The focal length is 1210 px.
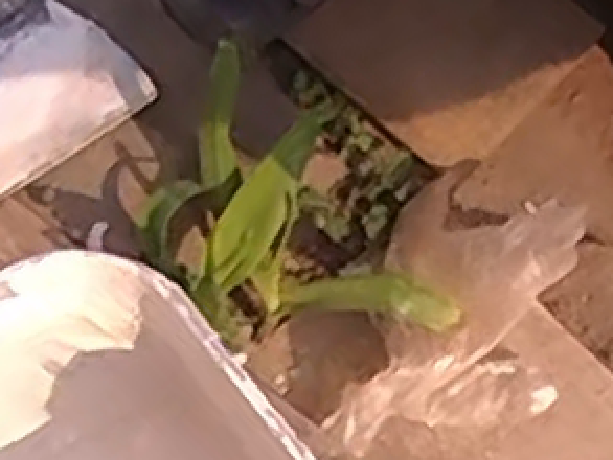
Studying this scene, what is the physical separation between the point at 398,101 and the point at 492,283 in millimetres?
127

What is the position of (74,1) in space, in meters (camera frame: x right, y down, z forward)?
(-0.119, -0.118, 0.633)

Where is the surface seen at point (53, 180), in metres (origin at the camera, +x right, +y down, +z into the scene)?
(-0.123, -0.024, 0.604)

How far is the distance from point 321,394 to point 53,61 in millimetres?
214

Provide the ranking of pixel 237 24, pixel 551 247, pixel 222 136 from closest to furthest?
pixel 222 136 → pixel 551 247 → pixel 237 24

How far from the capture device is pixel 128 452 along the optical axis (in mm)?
327

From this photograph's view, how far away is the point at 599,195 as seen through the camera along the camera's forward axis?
0.674 m

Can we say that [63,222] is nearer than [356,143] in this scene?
Yes

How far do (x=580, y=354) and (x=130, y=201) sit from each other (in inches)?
9.55

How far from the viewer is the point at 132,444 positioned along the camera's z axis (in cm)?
32.7

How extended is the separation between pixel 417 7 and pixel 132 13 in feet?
0.520

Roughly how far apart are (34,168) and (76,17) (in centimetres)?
7.8

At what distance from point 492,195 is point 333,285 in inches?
4.94

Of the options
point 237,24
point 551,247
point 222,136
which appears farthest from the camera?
point 237,24

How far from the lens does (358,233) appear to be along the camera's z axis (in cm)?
65.1

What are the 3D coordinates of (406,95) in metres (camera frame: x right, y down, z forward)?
(0.056, -0.075, 0.669)

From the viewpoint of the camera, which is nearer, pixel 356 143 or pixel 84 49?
pixel 84 49

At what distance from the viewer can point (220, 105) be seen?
20.83 inches

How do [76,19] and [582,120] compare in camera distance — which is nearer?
[76,19]

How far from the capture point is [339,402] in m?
0.625

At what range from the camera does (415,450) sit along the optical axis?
2.005 feet

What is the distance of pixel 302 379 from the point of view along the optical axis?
63.0cm

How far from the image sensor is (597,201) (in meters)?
0.673
